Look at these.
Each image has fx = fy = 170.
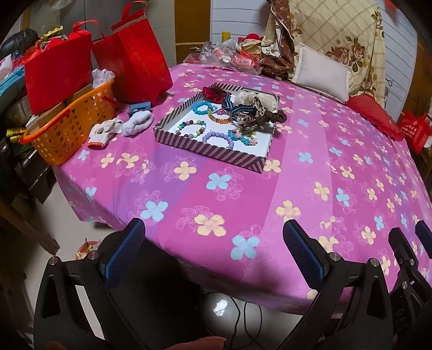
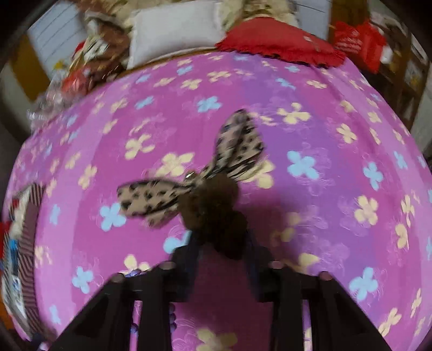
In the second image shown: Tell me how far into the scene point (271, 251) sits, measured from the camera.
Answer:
13 centimetres
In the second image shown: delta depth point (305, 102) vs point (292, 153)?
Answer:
4 centimetres
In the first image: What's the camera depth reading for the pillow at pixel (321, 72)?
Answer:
74 centimetres
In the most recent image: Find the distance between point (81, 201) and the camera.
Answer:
18 centimetres
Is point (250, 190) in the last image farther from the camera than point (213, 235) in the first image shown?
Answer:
No
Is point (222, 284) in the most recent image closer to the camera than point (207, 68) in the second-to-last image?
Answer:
Yes
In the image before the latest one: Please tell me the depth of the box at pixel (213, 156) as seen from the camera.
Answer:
30 centimetres
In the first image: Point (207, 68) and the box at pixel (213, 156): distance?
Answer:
72 centimetres
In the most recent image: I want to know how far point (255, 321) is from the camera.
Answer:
10 centimetres
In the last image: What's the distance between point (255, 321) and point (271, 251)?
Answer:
6 centimetres
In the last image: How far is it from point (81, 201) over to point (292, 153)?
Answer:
28 centimetres
